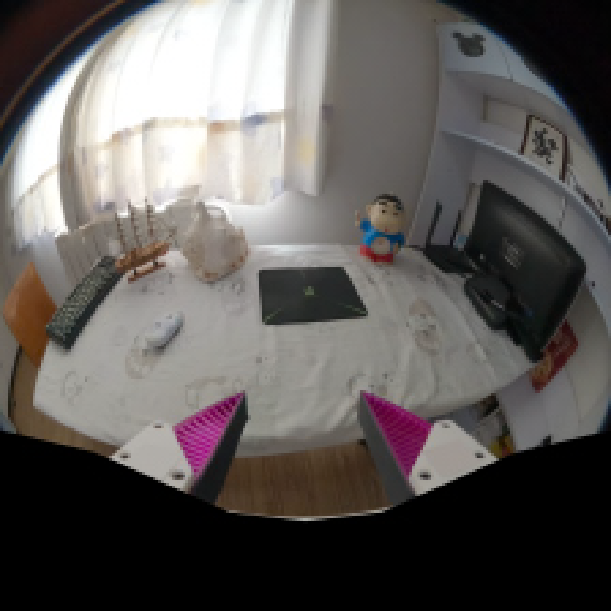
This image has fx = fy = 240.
The depth at the spot at <260, 361> is 44 centimeters.
A straight line from the spot at <260, 361> to the spot at <216, 195> would be 64 centimeters long.
Checking the spot at <219, 227> against the spot at <454, 173>, the one with less depth is the spot at <219, 227>.
Looking at the spot at <325, 435> and the spot at <132, 184>, what sits nearer the lens is the spot at <325, 435>.
Behind the spot at <282, 105>, at a greater camera distance, sits the spot at <216, 195>, by 19 centimeters.
